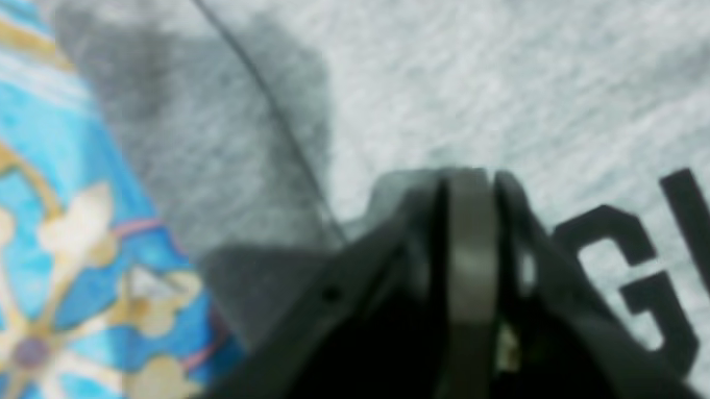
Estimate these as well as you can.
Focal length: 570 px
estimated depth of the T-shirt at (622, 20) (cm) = 13.5
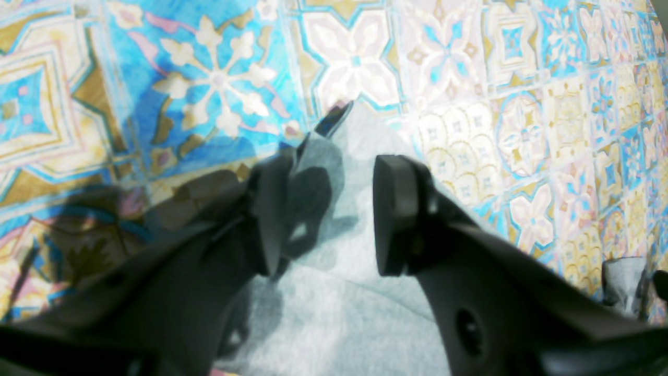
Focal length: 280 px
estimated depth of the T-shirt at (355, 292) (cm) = 19.5
